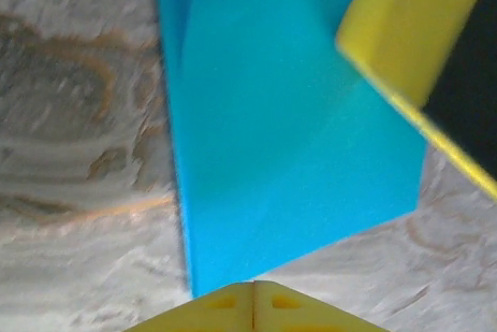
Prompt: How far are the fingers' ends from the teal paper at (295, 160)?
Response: I'd put it at 5.0 cm.

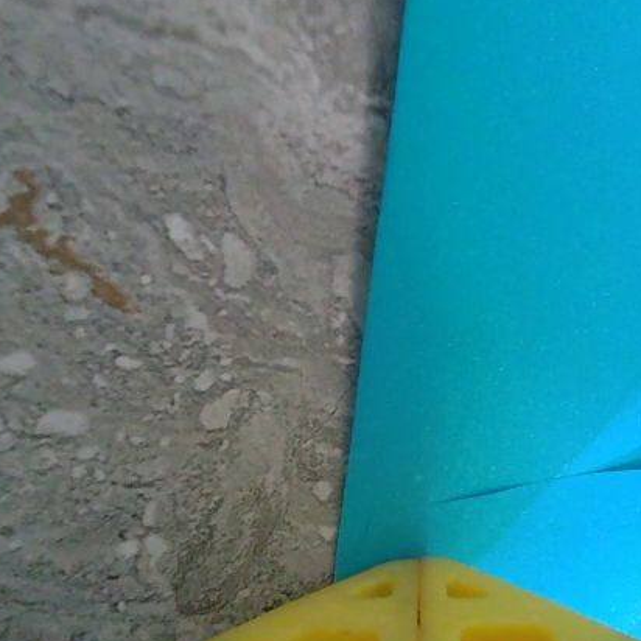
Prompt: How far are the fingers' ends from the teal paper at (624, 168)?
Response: I'd put it at 6.9 cm.

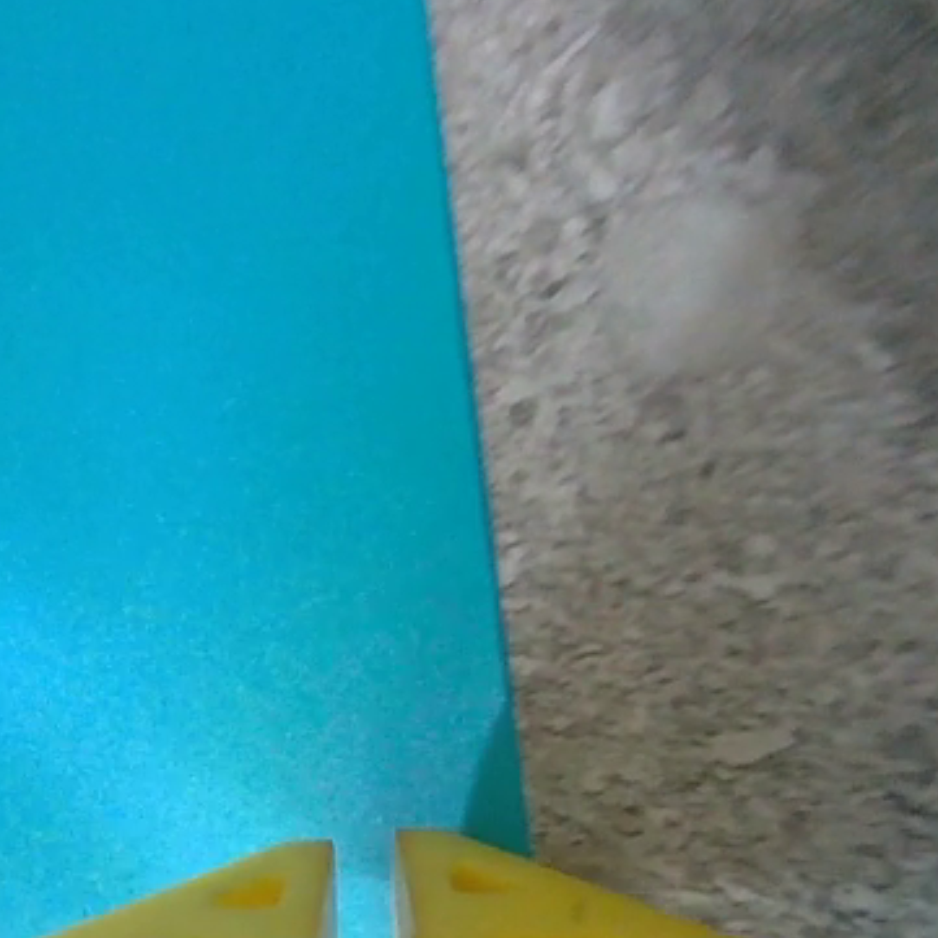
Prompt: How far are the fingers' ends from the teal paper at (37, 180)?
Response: I'd put it at 7.0 cm.

